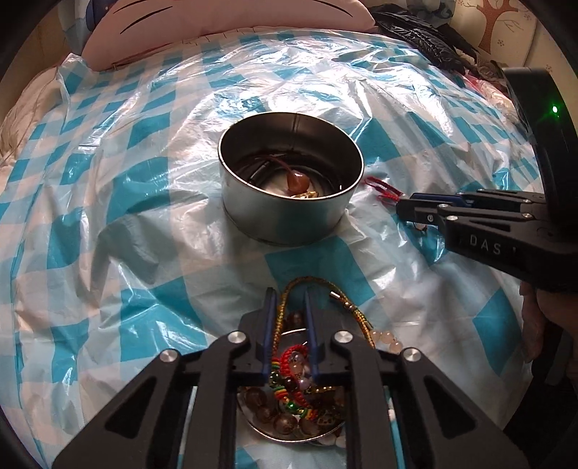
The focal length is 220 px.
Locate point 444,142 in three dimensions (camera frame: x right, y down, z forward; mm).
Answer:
(184, -118, 197)

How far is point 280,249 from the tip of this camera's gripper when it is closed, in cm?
3.4

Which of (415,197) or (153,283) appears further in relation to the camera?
(415,197)

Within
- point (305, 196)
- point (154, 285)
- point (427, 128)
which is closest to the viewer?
point (154, 285)

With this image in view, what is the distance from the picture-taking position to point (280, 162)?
6.45 inches

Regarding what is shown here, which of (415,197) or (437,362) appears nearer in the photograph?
(437,362)

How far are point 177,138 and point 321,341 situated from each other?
206 mm

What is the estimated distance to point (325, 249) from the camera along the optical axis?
0.150 metres

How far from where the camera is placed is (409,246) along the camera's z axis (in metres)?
0.154

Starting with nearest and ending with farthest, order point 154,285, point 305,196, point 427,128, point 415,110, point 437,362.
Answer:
point 437,362, point 154,285, point 305,196, point 427,128, point 415,110

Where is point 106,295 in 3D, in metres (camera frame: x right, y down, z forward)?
(-0.131, 0.038, 0.114)

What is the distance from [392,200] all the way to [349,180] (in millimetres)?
53

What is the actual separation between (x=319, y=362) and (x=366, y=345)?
0.018 m

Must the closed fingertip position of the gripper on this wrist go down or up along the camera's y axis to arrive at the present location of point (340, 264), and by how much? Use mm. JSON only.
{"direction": "up", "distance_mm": 20}

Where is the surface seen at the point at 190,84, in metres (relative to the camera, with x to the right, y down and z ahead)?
(-0.165, -0.261, 0.274)

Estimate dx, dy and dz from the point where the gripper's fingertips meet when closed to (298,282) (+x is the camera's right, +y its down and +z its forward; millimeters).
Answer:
(5, -10, 5)

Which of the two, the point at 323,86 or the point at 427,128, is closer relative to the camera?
the point at 427,128

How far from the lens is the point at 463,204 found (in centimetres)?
12.6

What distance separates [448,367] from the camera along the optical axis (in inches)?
3.76

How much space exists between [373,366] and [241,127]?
6.50 inches

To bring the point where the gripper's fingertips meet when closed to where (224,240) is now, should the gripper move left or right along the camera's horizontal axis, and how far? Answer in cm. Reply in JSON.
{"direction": "left", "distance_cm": 4.2}

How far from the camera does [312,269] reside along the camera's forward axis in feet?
0.464

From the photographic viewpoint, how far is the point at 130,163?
0.161m

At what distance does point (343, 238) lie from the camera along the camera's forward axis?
0.511 ft

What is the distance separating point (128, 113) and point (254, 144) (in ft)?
0.868

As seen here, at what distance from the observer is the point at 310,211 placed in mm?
123

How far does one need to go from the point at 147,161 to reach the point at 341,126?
0.197 meters
